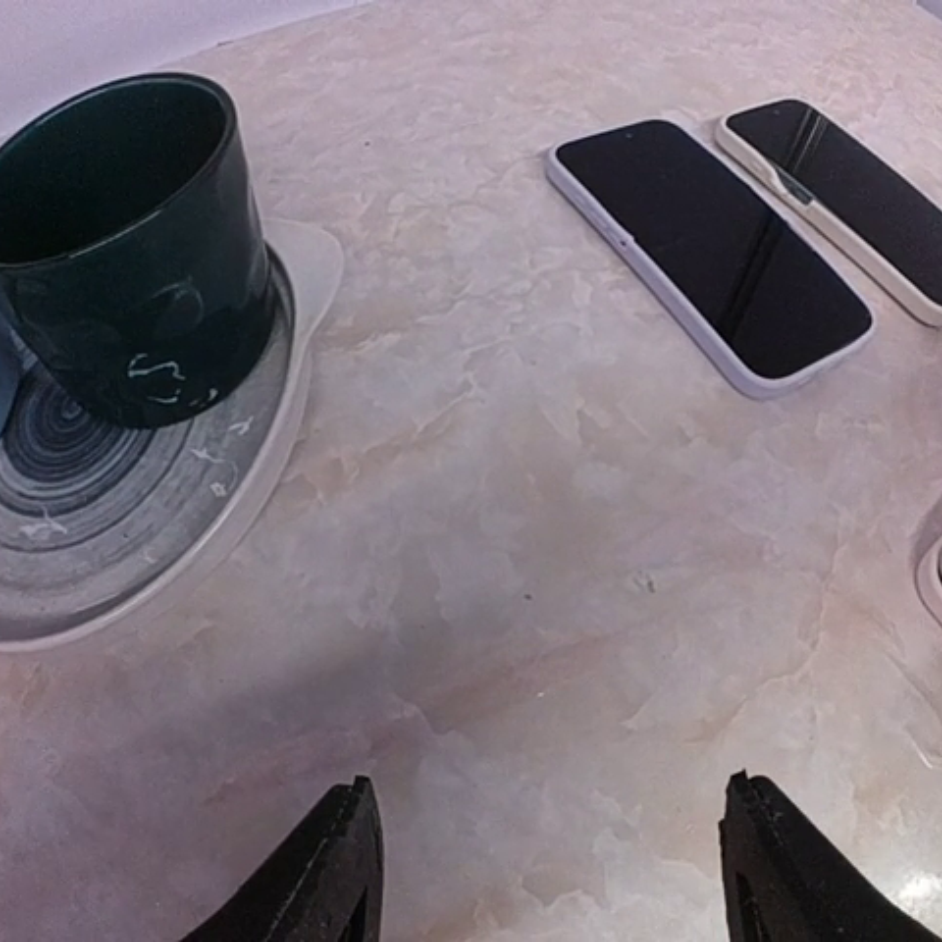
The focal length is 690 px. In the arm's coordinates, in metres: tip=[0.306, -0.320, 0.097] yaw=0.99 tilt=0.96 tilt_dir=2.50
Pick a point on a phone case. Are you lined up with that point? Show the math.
Phone case: pixel (785, 187)
Going straight down, the gripper lands at: (518, 819)
Gap right in the picture ≈ 0.124 m
Gap up in the picture ≈ 0.257 m
Picture right, in the arm's axes = (cos(yaw), sin(yaw)) = (cos(0.99), sin(0.99)) = (0.549, 0.836)
Picture up, in the arm's axes = (-sin(yaw), cos(yaw)) = (-0.836, 0.549)
Move = gap right × picture right + gap up × picture up = 0.124 × (0.549, 0.836) + 0.257 × (-0.836, 0.549) = (-0.147, 0.245) m
Goal = tip + move = (0.306, -0.320) + (-0.147, 0.245) = (0.159, -0.075) m
Length of the move = √((-0.147)² + 0.245²) = 0.286 m
Lined up (within 0.02 m)? 0.286 ≥ 0.02, so no
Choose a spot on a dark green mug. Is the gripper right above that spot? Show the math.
Dark green mug: pixel (157, 275)
Going straight down, the gripper lands at: (518, 819)
Gap right in the picture ≈ -0.097 m
Gap up in the picture ≈ 0.119 m
Picture right, in the arm's axes = (cos(yaw), sin(yaw)) = (cos(0.99), sin(0.99)) = (0.549, 0.836)
Picture up, in the arm's axes = (-sin(yaw), cos(yaw)) = (-0.836, 0.549)
Move = gap right × picture right + gap up × picture up = -0.097 × (0.549, 0.836) + 0.119 × (-0.836, 0.549) = (-0.153, -0.016) m
Goal = tip + move = (0.306, -0.320) + (-0.153, -0.016) = (0.153, -0.336) m
Length of the move = √((-0.153)² + (-0.016)²) = 0.154 m
Lined up (within 0.02 m)? 0.154 ≥ 0.02, so no
